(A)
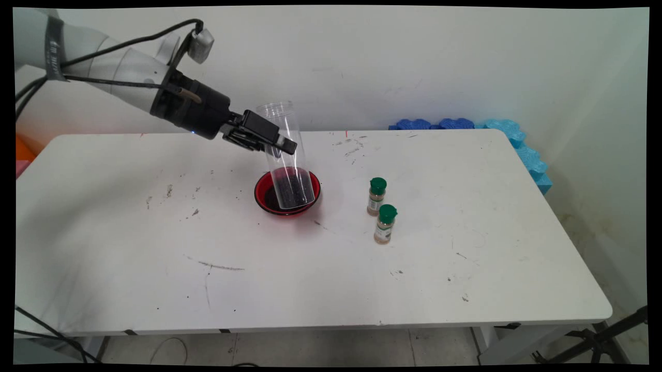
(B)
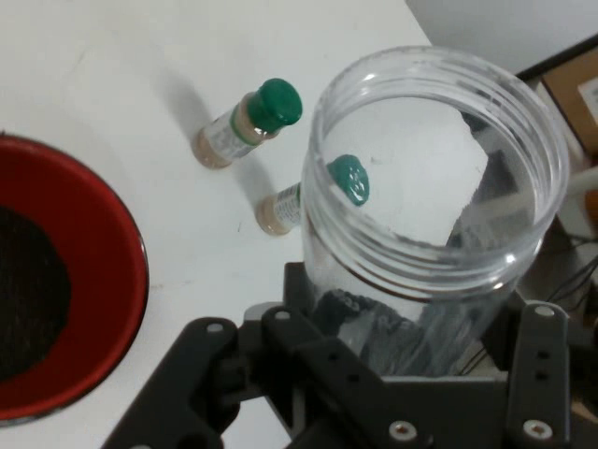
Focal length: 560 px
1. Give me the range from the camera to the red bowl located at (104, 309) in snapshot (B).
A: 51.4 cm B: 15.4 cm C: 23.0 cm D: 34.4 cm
D
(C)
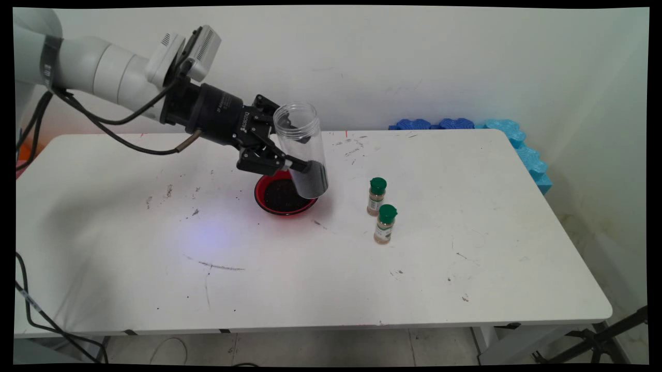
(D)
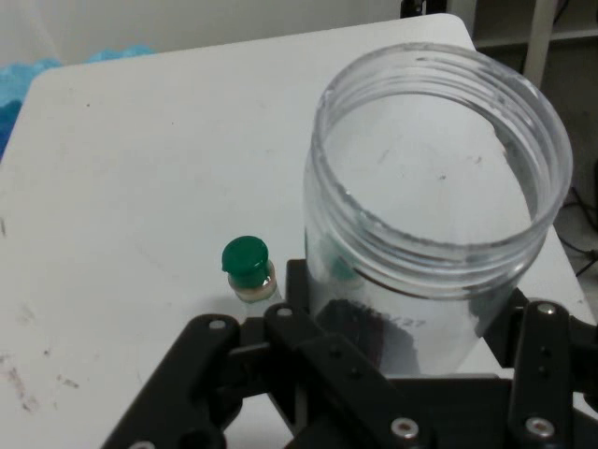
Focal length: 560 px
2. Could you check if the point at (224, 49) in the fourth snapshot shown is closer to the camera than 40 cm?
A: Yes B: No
B
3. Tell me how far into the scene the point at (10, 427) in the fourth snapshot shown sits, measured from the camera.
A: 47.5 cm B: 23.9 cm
A
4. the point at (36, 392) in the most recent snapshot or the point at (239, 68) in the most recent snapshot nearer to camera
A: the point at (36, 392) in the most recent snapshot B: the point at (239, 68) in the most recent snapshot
A
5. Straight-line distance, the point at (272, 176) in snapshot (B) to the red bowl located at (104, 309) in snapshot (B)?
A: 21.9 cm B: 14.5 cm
A
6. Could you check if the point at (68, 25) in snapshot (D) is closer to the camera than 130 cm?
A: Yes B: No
A
